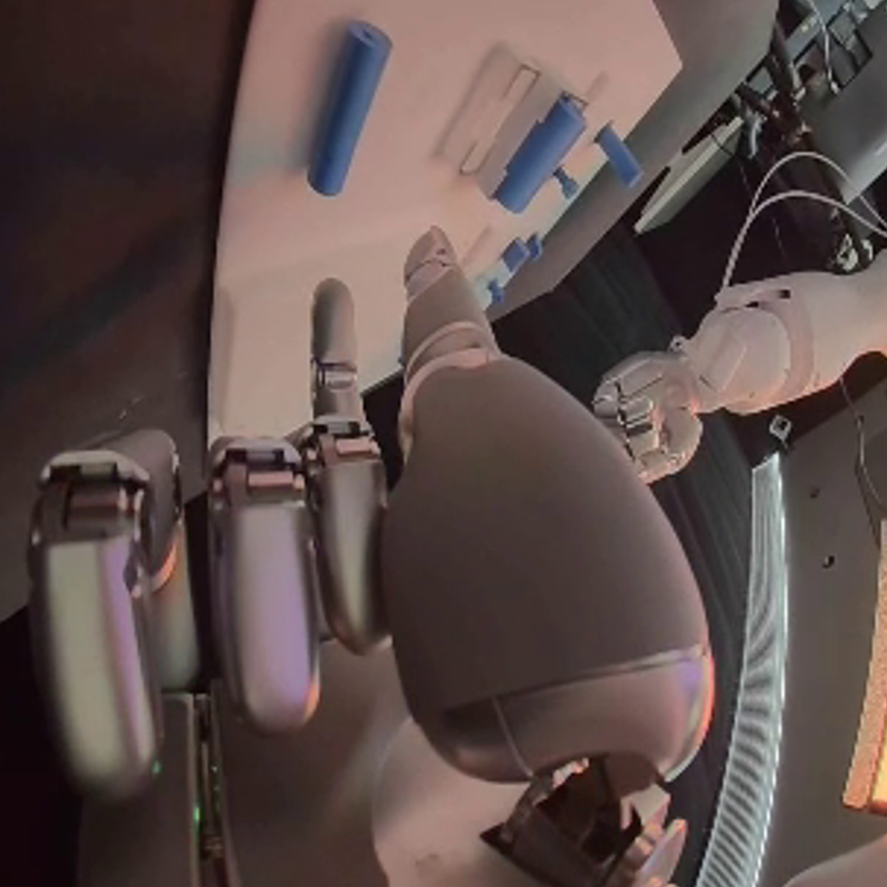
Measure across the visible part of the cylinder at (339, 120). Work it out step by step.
Physical span ≈ 5.0 cm
Edges: (314, 192), (372, 26)
Span in pixels = sqrt((372 - 314)^2 + (192 - 26)^2) = 176 px
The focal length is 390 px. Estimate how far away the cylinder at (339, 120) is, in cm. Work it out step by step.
Distance = focal length * physical span / span in pixels = 390 * 5.0 / 176 = 11.1 cm
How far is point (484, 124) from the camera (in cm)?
16.6
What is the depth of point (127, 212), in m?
0.10
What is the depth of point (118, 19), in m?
0.06
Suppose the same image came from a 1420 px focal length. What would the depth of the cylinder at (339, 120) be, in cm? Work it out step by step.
Distance = focal length * physical span / span in pixels = 1420 * 5.0 / 176 = 40.3 cm
